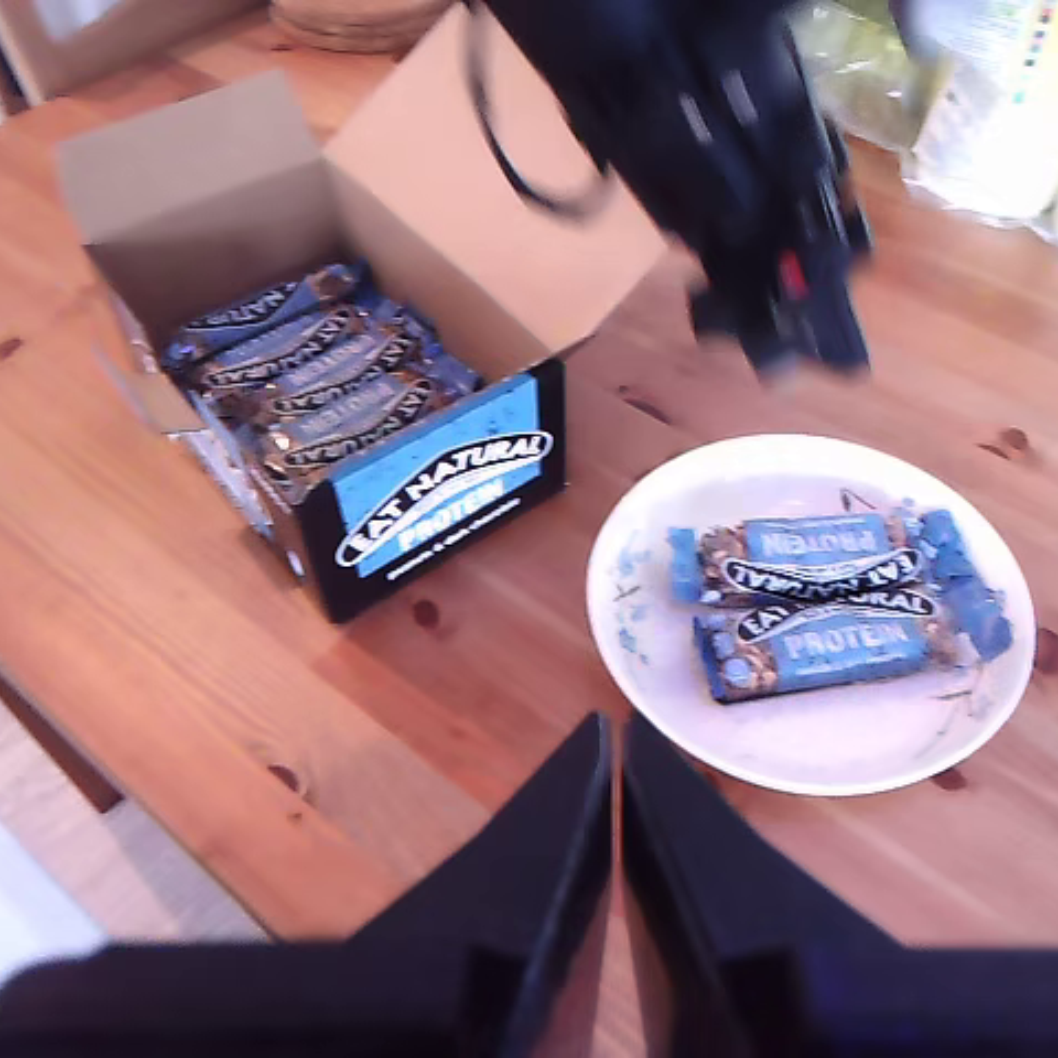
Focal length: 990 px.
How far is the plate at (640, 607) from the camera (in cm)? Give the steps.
True size ~ 19.3 cm
Edge pixels: (589, 616), (1032, 616)
Size in the image = 1032 - 589 = 443 px
Depth = focal length * true size / size in the image = 990 * 19.3 / 443 = 43.1 cm
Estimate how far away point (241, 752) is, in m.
0.43
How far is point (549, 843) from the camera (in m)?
0.09
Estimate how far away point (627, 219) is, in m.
0.48
